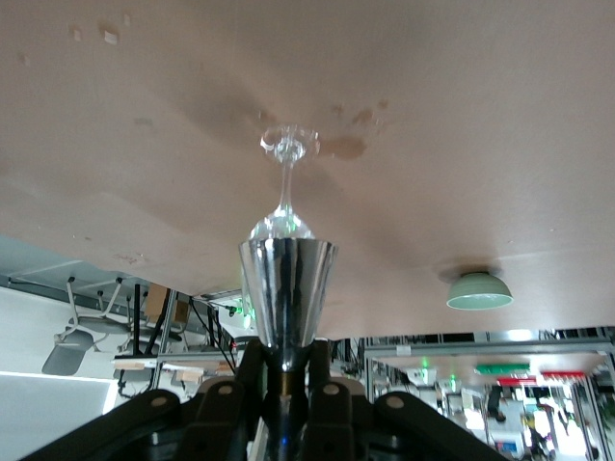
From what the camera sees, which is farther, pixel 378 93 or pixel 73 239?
pixel 73 239

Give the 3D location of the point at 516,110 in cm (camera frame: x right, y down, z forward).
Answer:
(20.7, -11.9, 36.8)

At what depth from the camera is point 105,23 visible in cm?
30.1

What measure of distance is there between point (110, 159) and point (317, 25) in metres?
0.32

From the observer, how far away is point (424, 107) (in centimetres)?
37.1

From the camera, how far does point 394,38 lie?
302mm

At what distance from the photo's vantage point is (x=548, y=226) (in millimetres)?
592

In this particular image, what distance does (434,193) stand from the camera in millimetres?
516

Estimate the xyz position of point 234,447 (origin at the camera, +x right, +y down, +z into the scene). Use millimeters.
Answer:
(-18, 55, 93)

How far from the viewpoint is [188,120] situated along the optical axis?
0.40m

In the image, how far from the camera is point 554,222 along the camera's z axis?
0.58 meters

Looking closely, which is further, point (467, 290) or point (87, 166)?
point (467, 290)

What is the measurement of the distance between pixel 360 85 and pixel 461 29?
0.09 meters

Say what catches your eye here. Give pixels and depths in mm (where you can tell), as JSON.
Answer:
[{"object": "glass", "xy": [285, 181]}, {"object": "cup", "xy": [287, 288], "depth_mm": 146}]

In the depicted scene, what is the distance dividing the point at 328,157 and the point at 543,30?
0.24 meters

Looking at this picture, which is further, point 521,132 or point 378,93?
point 521,132

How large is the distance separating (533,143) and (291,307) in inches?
15.38

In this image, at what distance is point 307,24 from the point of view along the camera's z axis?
0.968 ft
